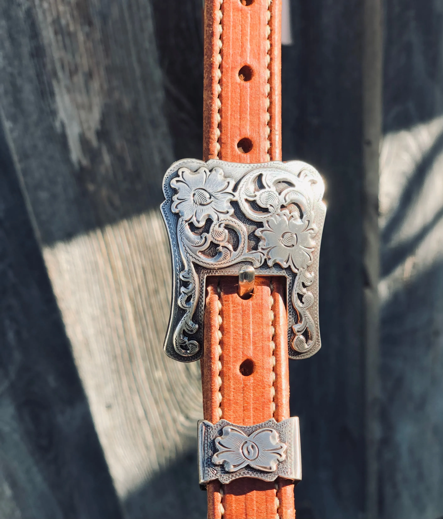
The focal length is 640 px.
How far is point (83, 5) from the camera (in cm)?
21.6
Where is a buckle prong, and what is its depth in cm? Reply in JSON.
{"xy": [246, 281], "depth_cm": 16.4}
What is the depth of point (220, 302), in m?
0.17
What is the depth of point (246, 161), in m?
0.17
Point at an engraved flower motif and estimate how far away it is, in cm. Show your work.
Position in the image: (249, 449)
Opposite edges: (218, 449), (285, 450)
Apparent size = sqrt((285 - 218)**2 + (450 - 449)**2) = 67 px
True size ~ 1.7 cm
Distance from the camera = focal length * true size / apparent size = 640 * 1.7 / 67 = 16.2 cm
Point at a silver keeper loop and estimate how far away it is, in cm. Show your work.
Position in the image: (249, 450)
Opposite edges: (198, 451), (300, 449)
Apparent size = sqrt((300 - 198)**2 + (451 - 449)**2) = 102 px
True size ~ 2.5 cm
Distance from the camera = focal length * true size / apparent size = 640 * 2.5 / 102 = 15.7 cm
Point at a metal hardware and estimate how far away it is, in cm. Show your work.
Position in the image: (243, 238)
Opposite edges: (198, 358), (251, 165)
Apparent size = sqrt((251 - 198)**2 + (358 - 165)**2) = 200 px
True size ~ 5.2 cm
Distance from the camera = focal length * true size / apparent size = 640 * 5.2 / 200 = 16.6 cm
